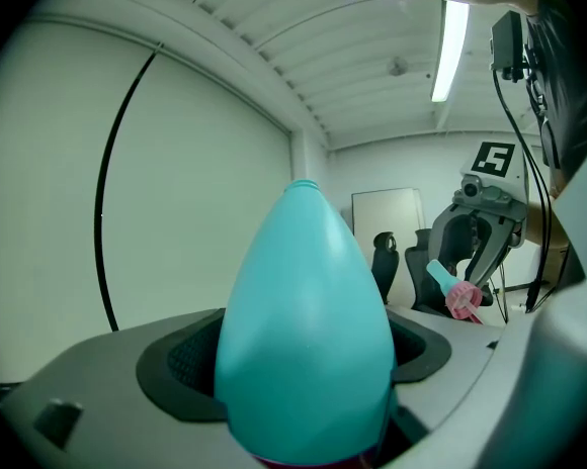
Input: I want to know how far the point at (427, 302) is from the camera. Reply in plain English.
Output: The point at (427, 302) has a depth from the camera of 0.965 m.
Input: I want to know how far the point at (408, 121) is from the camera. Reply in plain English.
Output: The point at (408, 121) has a depth from the camera of 1.803 m.
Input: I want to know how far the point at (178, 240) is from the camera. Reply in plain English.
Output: The point at (178, 240) has a depth from the camera of 0.814 m.
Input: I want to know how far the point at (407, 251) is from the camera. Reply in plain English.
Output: The point at (407, 251) has a depth from the camera of 1.089 m.
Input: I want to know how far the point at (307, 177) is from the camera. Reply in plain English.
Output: The point at (307, 177) has a depth from the camera of 1.850 m.
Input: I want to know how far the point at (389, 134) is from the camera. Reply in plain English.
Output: The point at (389, 134) has a depth from the camera of 2.004 m.
